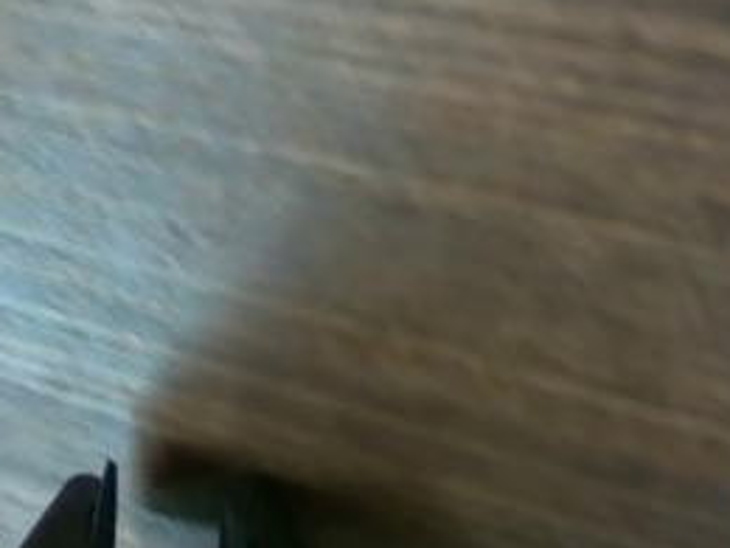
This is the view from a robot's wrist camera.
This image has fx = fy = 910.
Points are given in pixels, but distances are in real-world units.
Measure how far point (481, 338) and point (124, 1) are from each other.
4.3 cm
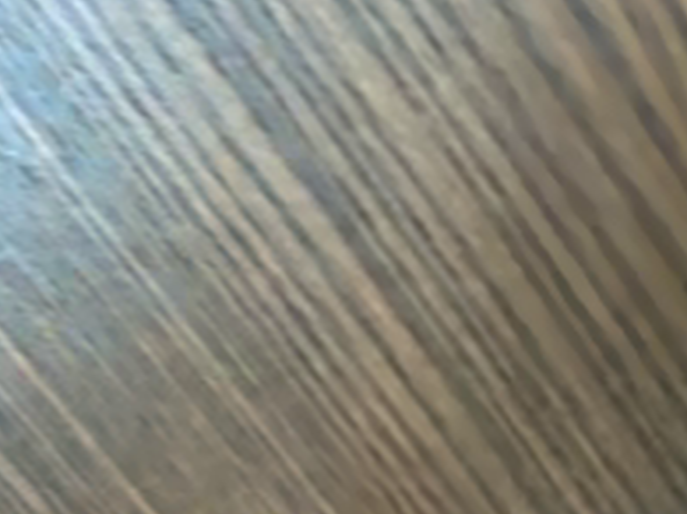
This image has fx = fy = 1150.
Measure how far point (118, 135) and point (273, 441) are from each other.
3.1 cm
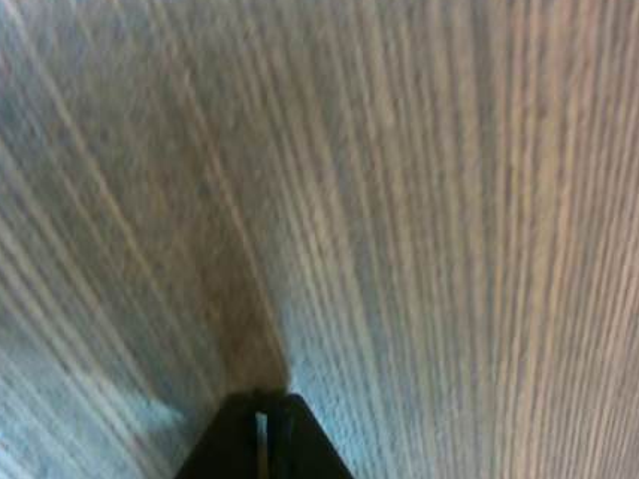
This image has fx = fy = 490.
Measure how far point (568, 269) and point (417, 320) are from each other.
3.7 cm
